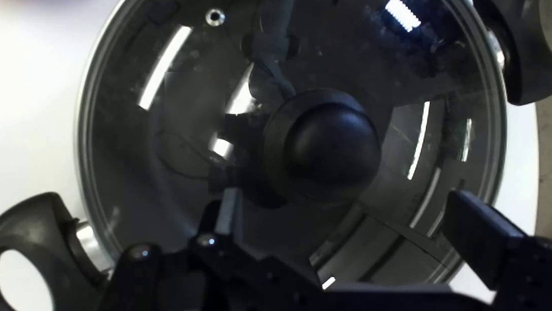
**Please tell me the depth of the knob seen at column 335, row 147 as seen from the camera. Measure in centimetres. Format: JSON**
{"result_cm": 16.5}

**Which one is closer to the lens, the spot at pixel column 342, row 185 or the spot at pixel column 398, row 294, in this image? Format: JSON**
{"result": "spot at pixel column 398, row 294"}

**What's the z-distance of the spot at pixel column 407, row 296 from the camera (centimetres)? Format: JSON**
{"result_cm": 9.6}

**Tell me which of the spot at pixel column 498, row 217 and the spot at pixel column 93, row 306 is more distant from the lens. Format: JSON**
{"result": "spot at pixel column 93, row 306"}

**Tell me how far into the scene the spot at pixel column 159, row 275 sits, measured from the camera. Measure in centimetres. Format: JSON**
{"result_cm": 10.1}

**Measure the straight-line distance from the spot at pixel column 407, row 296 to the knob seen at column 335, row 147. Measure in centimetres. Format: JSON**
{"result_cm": 8.0}

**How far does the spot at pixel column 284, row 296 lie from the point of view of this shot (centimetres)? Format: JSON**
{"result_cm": 8.7}

